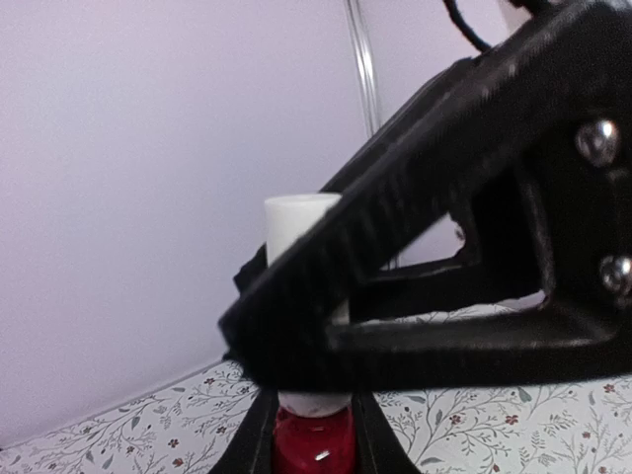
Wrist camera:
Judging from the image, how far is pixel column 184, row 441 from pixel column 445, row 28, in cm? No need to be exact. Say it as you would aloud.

Eighty-five centimetres

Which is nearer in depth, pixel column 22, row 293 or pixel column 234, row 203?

Pixel column 22, row 293

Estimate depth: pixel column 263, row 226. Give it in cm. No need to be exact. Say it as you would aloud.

Sixty-four centimetres

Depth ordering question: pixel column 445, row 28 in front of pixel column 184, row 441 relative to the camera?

Nope

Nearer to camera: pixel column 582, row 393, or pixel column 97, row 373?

Pixel column 582, row 393

